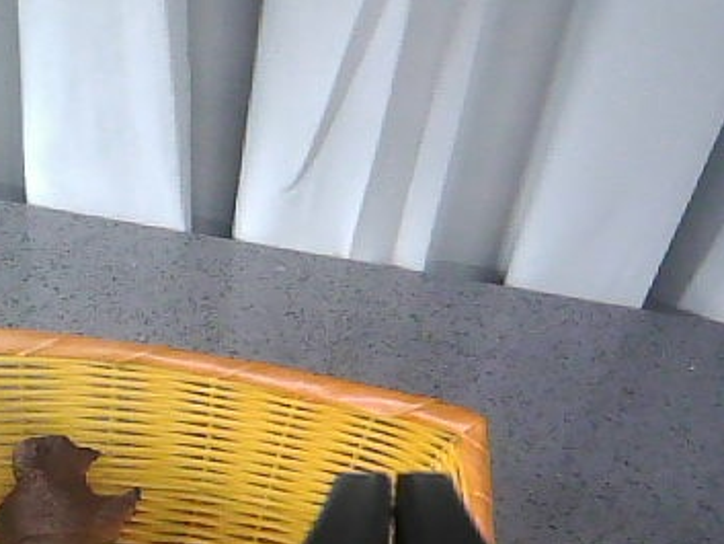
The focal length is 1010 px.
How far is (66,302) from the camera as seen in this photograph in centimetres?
59.0

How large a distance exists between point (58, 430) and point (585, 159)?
0.33 metres

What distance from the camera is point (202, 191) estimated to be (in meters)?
0.65

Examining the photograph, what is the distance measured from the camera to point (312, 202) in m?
0.63

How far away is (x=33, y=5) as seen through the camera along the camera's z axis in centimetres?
55.9

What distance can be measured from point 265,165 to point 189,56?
0.08 m

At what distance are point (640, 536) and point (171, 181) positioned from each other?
1.124 feet

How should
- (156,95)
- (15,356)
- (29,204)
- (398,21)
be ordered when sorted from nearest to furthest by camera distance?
(15,356), (398,21), (156,95), (29,204)

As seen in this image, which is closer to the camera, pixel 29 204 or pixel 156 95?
pixel 156 95

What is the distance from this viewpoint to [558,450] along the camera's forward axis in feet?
1.87

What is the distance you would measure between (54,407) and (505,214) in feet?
1.05

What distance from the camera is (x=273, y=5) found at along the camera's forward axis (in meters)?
0.55

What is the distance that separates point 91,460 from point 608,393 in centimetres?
31.3

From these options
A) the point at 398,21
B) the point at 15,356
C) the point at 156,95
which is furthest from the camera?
the point at 156,95

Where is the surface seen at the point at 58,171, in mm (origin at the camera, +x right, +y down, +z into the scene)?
(-187, -62, 632)

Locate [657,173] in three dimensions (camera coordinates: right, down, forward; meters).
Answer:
(0.175, -0.058, 0.597)

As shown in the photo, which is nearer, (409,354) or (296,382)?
(296,382)

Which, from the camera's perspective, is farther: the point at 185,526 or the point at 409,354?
the point at 409,354

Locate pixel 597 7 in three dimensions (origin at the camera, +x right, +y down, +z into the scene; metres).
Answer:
(0.125, -0.140, 0.539)

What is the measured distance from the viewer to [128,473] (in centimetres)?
48.0

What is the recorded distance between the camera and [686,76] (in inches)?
21.71

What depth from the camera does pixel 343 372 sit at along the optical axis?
1.922 feet

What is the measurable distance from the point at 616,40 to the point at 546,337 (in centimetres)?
19.3
